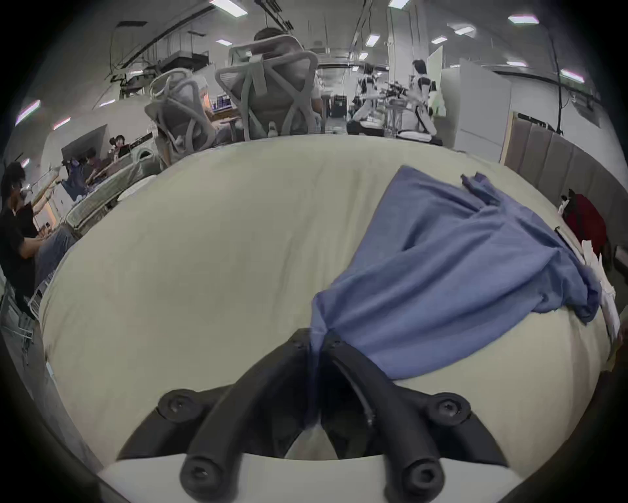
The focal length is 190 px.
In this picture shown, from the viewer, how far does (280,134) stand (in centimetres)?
88.6

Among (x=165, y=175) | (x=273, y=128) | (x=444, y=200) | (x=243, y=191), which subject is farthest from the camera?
(x=273, y=128)

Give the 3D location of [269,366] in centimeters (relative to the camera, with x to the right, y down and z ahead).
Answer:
(-2.0, 4.9, 6.9)

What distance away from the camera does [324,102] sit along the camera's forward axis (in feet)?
3.209

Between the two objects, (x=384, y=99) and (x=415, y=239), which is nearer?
(x=415, y=239)

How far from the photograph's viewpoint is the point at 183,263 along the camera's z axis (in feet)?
0.624

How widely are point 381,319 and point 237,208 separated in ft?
0.837

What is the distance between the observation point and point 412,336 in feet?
0.395

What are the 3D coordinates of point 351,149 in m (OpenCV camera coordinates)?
(0.116, -0.327, 0.528)

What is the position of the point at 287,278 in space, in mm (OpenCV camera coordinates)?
(-25, 24, 168)

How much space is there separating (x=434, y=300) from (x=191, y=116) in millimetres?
1547

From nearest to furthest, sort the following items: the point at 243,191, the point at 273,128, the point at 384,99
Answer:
1. the point at 243,191
2. the point at 273,128
3. the point at 384,99

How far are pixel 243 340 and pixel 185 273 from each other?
0.115m

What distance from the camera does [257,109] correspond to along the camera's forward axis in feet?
2.572

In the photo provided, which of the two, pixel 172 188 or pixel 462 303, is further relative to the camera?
pixel 172 188

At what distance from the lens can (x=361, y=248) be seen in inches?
7.33

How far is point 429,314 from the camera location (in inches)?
4.99

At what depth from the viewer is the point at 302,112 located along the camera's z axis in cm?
84.0

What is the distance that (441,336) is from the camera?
119 mm

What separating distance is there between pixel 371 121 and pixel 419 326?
151.26 inches

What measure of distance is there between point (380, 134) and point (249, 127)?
2859 mm

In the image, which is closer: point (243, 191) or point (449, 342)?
point (449, 342)

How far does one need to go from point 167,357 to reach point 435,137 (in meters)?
3.179
